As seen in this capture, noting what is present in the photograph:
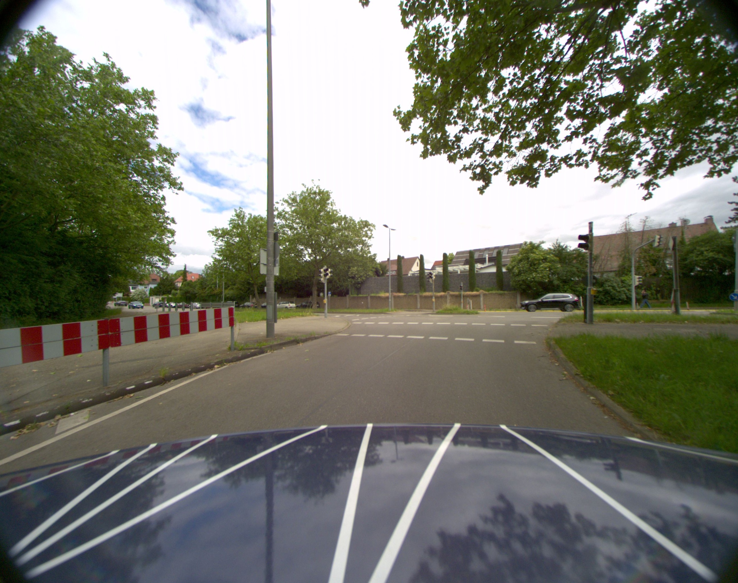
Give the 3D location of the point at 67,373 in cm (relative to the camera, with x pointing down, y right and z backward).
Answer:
(194, -737, -631)

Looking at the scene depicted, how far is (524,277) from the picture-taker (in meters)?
29.4

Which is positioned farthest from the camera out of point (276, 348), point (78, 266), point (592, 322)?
point (78, 266)

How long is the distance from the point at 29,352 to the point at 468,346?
838 cm

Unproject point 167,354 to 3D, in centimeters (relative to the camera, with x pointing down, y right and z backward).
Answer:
(185, -627, -801)

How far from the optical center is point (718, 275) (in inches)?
1004

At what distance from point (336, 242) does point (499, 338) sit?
21.1 meters

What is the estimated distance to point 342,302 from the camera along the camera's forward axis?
141 feet

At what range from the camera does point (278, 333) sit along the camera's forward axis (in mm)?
10161

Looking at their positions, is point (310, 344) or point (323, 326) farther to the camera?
point (323, 326)

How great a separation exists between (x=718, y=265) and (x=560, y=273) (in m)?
13.4

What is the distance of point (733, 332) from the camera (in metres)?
6.95

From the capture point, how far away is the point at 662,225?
1108 inches

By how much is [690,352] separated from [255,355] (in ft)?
30.6

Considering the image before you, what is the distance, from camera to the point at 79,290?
16495 mm

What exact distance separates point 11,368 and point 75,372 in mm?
3904

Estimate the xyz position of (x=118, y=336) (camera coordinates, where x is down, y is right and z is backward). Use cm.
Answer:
(74, -445, -457)

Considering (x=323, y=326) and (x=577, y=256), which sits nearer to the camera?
(x=323, y=326)

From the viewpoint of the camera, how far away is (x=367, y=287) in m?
43.7

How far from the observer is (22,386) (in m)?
5.46

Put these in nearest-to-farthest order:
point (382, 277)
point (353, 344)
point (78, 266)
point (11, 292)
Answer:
point (353, 344) < point (11, 292) < point (78, 266) < point (382, 277)

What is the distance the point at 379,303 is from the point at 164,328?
35680 mm

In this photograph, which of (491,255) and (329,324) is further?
(491,255)
